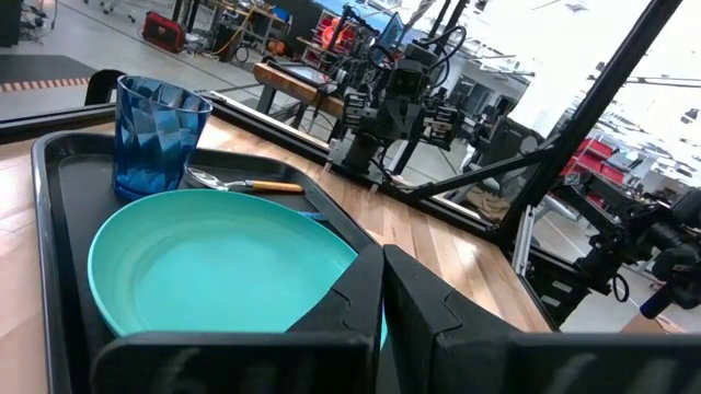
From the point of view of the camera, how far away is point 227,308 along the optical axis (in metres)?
0.284

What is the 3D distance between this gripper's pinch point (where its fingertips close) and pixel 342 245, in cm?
28.6

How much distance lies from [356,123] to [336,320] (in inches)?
26.88

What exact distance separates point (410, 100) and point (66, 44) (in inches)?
164.21

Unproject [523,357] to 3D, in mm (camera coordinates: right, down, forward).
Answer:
(17, 16, 36)

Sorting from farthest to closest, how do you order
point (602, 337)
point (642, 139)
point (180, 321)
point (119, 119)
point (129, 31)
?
point (129, 31) > point (642, 139) > point (119, 119) > point (180, 321) > point (602, 337)

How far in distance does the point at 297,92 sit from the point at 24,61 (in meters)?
2.416

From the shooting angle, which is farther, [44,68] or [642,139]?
[642,139]

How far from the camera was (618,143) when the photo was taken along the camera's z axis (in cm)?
410.2

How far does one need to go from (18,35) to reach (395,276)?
4147mm

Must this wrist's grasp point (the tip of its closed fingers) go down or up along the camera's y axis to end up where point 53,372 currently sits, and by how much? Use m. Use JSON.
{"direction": "down", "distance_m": 0.076}

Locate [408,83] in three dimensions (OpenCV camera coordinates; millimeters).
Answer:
(88, -184, 564)

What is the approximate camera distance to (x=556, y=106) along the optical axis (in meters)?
4.414

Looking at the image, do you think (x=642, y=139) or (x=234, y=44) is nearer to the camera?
(x=642, y=139)

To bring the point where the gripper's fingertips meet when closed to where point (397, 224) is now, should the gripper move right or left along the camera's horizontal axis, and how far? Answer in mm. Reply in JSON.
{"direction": "right", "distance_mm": 74}

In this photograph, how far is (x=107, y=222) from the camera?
0.907ft

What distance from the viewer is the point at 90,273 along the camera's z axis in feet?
0.716

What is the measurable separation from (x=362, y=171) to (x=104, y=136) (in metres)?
0.476

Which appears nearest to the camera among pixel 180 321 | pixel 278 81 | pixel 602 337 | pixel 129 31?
pixel 602 337

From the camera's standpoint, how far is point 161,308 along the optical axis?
10.08 inches

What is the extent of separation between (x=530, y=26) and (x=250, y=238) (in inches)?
207.37

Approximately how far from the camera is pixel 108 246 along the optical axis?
0.274 m

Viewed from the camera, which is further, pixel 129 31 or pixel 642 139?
pixel 129 31

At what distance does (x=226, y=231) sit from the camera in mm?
366

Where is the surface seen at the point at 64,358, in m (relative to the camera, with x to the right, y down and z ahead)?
(-0.167, 0.092, 0.203)

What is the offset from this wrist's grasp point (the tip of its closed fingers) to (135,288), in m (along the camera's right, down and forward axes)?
(-0.172, 0.047, 0.152)

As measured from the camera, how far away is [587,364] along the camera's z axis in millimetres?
36
